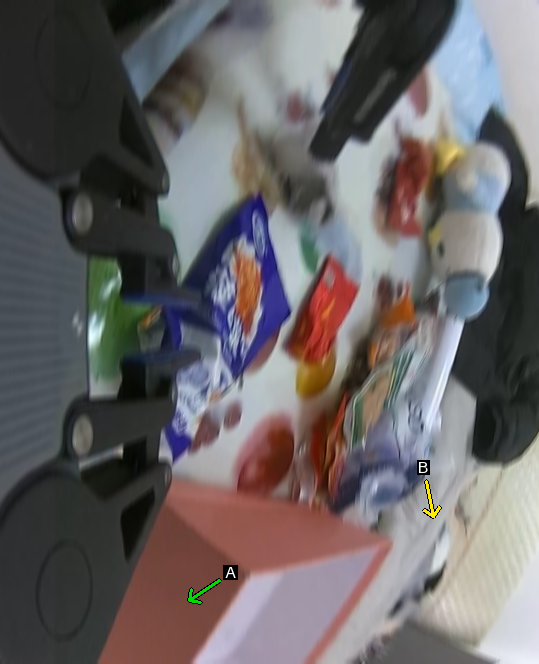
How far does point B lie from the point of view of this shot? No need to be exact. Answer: 718mm.
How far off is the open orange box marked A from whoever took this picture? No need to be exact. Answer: 170mm.
